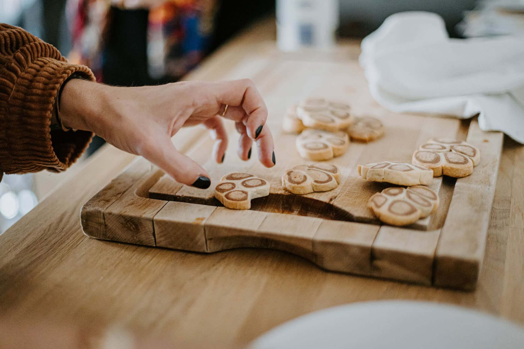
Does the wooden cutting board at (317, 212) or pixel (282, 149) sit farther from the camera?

Pixel (282, 149)

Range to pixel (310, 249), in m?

0.516 meters

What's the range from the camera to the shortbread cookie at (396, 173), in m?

0.565 meters

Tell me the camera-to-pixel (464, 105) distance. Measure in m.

0.711 meters

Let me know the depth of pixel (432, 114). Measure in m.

0.733 meters

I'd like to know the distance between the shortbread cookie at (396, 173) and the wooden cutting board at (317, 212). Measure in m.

0.071 meters

